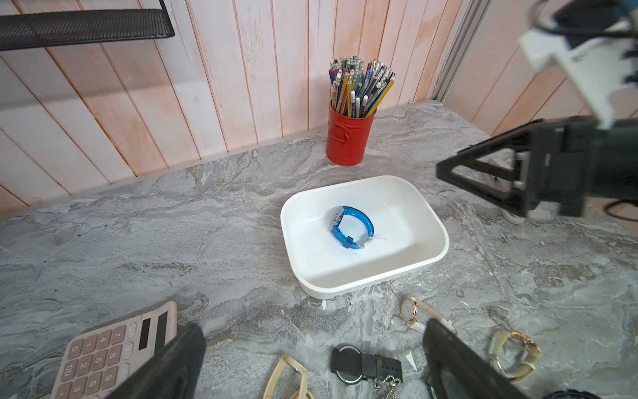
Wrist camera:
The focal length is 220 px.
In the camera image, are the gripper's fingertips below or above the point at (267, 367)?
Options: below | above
above
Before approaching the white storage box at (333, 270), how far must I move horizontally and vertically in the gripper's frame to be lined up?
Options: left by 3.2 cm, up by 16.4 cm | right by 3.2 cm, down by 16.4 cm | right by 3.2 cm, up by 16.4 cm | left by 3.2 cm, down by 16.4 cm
right by 3.2 cm, down by 16.4 cm
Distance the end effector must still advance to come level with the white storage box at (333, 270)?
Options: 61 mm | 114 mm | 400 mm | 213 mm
213 mm
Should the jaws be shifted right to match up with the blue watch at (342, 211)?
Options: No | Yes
Yes
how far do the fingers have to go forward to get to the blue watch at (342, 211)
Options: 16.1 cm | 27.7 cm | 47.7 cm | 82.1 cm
27.7 cm
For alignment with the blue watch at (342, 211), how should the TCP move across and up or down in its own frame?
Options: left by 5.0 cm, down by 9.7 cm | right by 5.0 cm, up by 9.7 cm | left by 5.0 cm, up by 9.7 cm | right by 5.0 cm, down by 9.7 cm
right by 5.0 cm, down by 9.7 cm
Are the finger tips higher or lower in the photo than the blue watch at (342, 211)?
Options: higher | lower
lower
